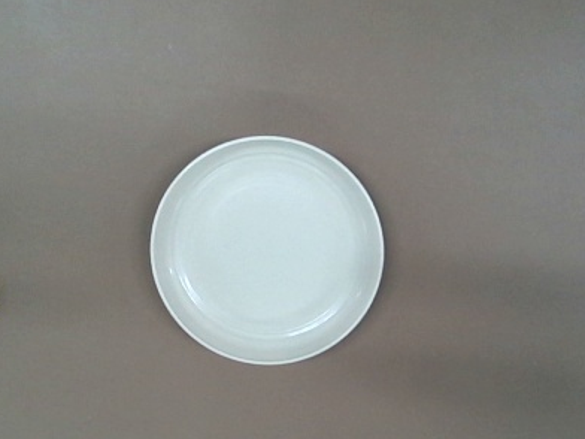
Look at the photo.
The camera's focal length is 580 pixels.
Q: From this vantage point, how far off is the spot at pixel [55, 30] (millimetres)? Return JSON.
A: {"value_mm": 491}
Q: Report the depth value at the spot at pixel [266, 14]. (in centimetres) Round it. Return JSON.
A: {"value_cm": 48}
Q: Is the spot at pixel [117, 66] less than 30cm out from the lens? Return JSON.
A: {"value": false}
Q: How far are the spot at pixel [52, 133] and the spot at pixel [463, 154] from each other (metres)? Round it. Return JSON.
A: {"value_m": 0.35}
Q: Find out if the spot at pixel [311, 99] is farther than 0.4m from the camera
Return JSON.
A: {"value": true}
